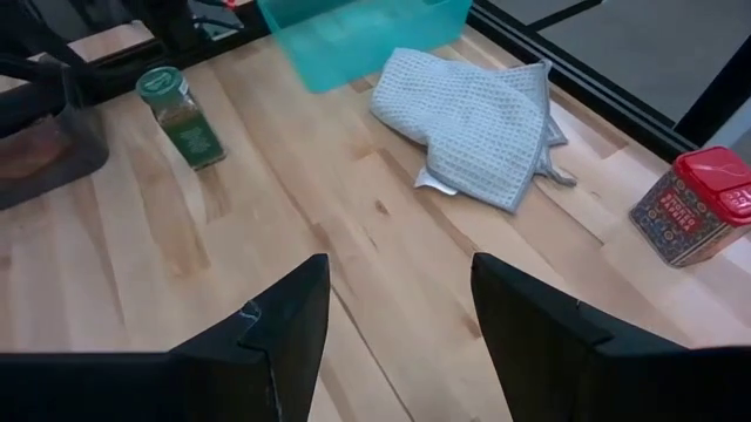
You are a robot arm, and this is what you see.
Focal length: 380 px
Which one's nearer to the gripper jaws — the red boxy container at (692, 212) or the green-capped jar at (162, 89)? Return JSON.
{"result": "red boxy container"}
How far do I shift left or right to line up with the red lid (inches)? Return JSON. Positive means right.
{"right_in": 9.8}
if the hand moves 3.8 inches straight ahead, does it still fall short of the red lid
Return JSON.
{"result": true}
